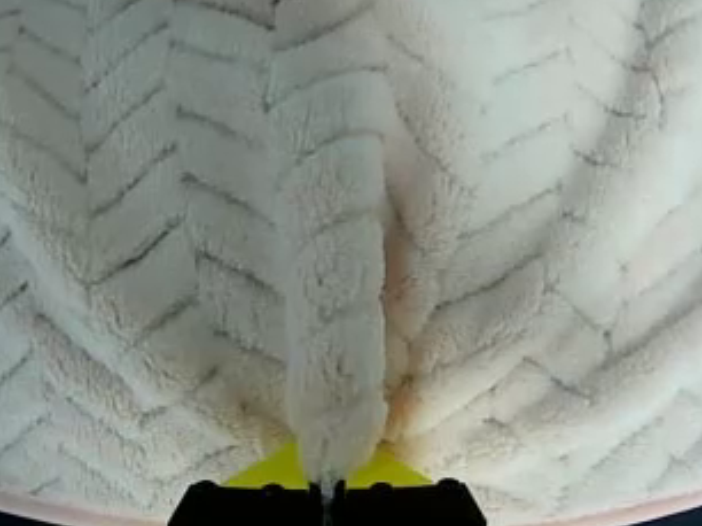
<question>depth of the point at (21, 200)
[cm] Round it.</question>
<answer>10</answer>
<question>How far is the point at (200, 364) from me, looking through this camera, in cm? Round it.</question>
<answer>10</answer>
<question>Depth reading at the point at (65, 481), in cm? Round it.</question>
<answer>10</answer>
